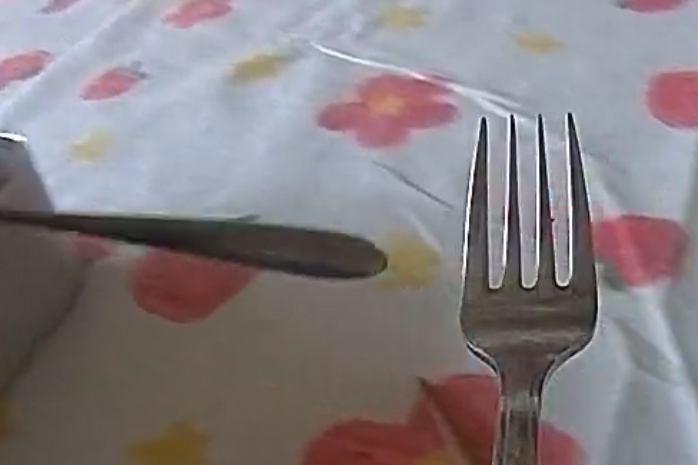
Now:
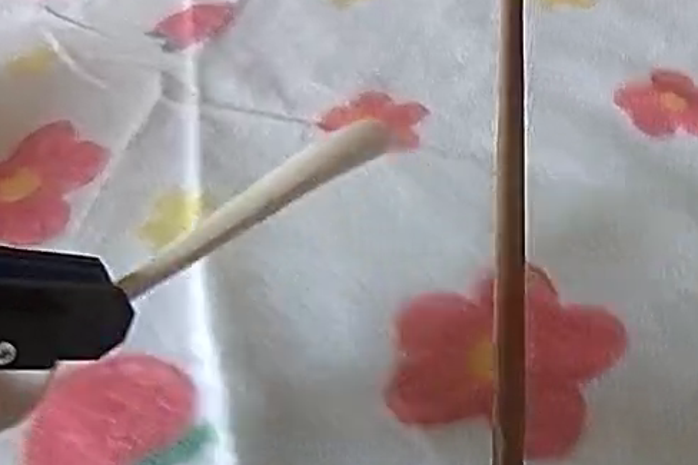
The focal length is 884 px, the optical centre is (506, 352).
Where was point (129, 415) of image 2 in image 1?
out of view
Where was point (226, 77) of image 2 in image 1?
out of view
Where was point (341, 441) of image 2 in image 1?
out of view
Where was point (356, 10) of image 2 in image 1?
out of view
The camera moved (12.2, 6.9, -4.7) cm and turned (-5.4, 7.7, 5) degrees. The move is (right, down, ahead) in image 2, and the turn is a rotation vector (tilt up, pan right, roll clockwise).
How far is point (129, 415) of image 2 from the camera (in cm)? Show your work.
Match in image 1: out of view, so can't triangulate
Depth: about 20.2 cm
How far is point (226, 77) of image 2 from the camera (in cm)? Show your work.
Match in image 1: out of view, so can't triangulate
Depth: about 28.8 cm
